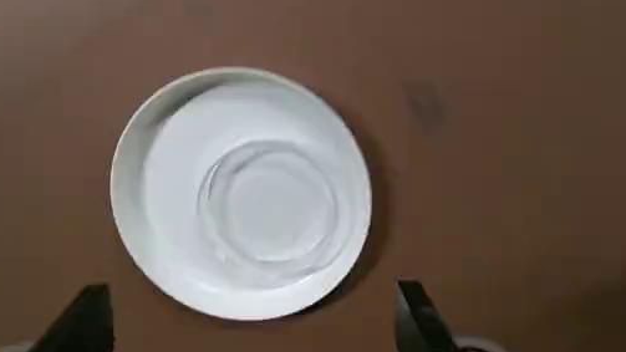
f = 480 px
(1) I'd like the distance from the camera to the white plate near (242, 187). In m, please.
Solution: 0.349
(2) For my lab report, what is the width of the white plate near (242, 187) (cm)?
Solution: 18.5
